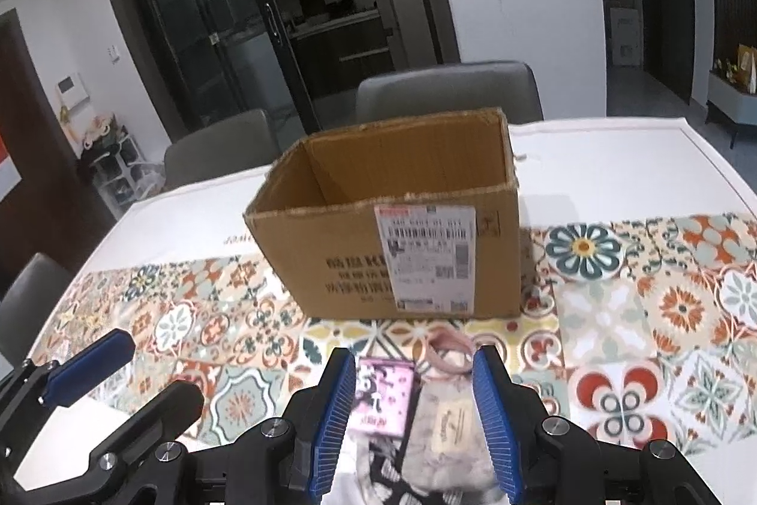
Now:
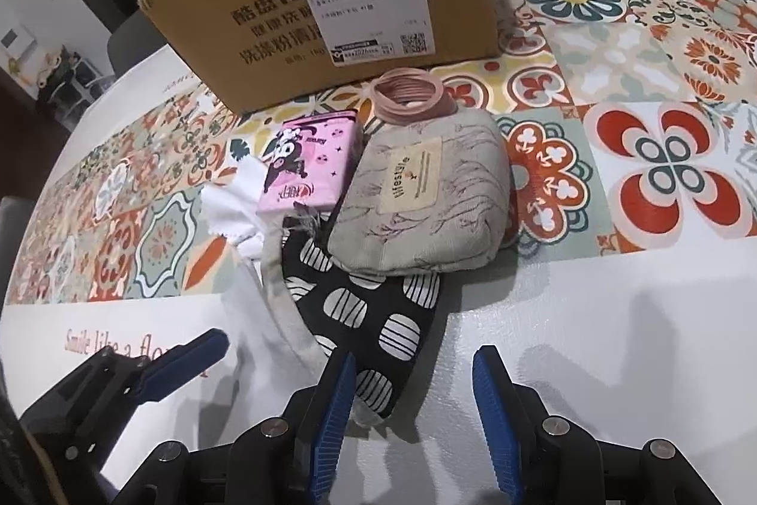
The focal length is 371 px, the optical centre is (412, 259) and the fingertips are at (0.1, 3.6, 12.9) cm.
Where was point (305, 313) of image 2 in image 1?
out of view
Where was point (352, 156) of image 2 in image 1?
[411, 399]
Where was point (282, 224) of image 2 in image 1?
[369, 448]
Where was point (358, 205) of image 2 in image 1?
[418, 443]
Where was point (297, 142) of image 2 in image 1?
[372, 380]
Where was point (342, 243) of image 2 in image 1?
[410, 470]
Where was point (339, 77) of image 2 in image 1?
[398, 315]
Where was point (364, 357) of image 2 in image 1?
out of view
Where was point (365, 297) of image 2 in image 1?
[420, 500]
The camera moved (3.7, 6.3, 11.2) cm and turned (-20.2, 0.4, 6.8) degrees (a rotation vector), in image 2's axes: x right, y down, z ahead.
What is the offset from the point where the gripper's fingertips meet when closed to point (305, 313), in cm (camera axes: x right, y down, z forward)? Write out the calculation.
Match in image 1: out of view, so can't triangulate
Depth by eye ≈ 13.2 cm
Right of the camera ≈ -4.0 cm
Down from the camera ≈ 2.0 cm
From the fingertips = (right, down, depth) - fingertips = (-4.0, 2.0, 13.2) - (0.1, 3.6, 12.9) = (-4.1, -1.6, 0.3) cm
Is that point where the fingertips would close? maybe
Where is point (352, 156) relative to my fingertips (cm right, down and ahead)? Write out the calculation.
Match in image 1: (411, 399)
Lens distortion: too large to triangulate
Depth by eye ≈ 19.5 cm
Right of the camera ≈ -3.3 cm
Down from the camera ≈ -5.6 cm
From the fingertips = (right, down, depth) - fingertips = (-3.3, -5.6, 19.5) - (0.1, 3.6, 12.9) = (-3.4, -9.2, 6.6) cm
Is that point where the fingertips would close? no
